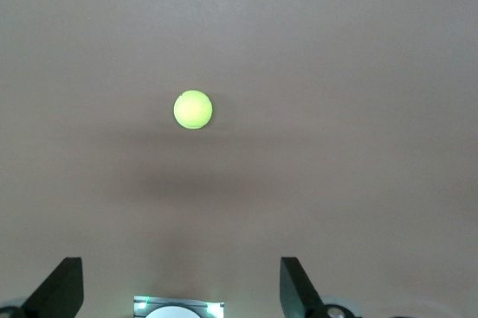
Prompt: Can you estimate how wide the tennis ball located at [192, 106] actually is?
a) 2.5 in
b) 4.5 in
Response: a

